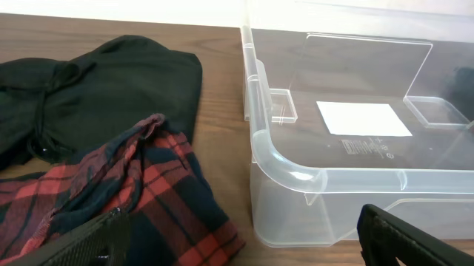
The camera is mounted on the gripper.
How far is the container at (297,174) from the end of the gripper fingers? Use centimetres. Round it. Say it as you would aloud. Four centimetres.
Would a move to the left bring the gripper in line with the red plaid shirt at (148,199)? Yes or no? Yes.
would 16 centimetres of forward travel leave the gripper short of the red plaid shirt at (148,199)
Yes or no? No.
